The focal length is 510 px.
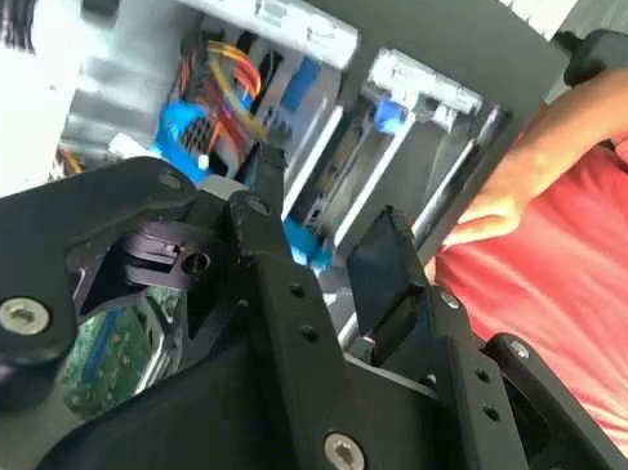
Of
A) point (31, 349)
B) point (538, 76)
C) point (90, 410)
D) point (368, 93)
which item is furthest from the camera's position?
point (90, 410)

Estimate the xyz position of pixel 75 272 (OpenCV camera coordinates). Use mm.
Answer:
(-40, 6, 84)

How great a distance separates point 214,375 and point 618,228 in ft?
2.471

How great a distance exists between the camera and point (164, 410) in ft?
0.212

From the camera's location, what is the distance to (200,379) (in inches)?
2.84

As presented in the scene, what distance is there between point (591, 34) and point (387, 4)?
0.683 metres

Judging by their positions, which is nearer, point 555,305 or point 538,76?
point 538,76

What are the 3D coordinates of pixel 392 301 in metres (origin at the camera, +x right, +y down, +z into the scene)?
(0.020, 0.017, 0.130)

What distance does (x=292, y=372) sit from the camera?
7.1cm

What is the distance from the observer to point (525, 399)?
0.107 meters

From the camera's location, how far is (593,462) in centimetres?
9.1

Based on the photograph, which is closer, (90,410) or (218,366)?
(218,366)

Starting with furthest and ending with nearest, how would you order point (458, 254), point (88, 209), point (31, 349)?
point (458, 254)
point (88, 209)
point (31, 349)

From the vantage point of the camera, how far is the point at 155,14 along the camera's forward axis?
0.302 meters

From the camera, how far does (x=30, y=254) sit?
0.071m

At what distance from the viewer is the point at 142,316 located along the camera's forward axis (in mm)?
377

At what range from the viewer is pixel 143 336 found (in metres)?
0.368

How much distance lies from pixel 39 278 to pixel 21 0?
0.114m

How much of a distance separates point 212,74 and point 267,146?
0.054 metres

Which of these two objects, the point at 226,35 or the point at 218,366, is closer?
the point at 218,366

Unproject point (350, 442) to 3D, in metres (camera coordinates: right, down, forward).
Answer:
(0.005, 0.027, 0.066)

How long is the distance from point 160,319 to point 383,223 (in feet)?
0.858

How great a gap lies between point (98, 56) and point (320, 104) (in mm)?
153
